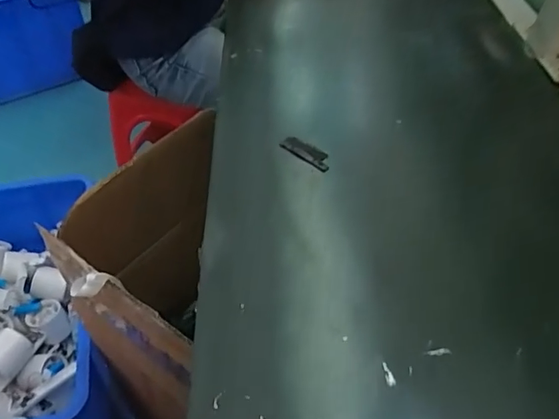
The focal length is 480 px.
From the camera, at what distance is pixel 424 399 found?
0.248m

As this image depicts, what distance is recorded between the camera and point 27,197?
3.237 ft

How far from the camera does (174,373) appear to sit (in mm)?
513

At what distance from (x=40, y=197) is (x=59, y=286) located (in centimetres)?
23.2

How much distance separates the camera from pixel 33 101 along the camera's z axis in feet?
5.508

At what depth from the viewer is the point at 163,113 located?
103.0 cm

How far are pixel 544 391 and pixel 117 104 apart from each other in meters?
1.015

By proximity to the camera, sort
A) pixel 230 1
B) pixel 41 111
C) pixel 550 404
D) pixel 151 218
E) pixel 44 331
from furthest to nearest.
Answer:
pixel 41 111
pixel 230 1
pixel 44 331
pixel 151 218
pixel 550 404

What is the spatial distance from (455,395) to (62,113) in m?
1.719

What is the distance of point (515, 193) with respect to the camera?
16.05 inches

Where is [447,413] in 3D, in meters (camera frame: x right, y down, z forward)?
(0.084, 0.102, 0.243)

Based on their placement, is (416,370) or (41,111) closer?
(416,370)

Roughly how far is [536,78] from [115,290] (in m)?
0.445

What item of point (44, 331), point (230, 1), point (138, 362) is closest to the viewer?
point (138, 362)

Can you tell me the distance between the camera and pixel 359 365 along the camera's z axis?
261mm

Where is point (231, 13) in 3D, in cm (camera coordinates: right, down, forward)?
(-10.2, -41.2, 101.8)

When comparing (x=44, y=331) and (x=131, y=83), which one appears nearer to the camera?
(x=44, y=331)

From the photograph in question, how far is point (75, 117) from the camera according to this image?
1.679 meters

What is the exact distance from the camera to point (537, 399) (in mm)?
248

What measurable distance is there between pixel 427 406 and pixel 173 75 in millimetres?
824

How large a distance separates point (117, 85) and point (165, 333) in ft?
2.379

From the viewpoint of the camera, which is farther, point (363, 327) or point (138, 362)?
point (138, 362)

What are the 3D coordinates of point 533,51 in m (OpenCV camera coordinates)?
(0.241, -0.149, 0.458)
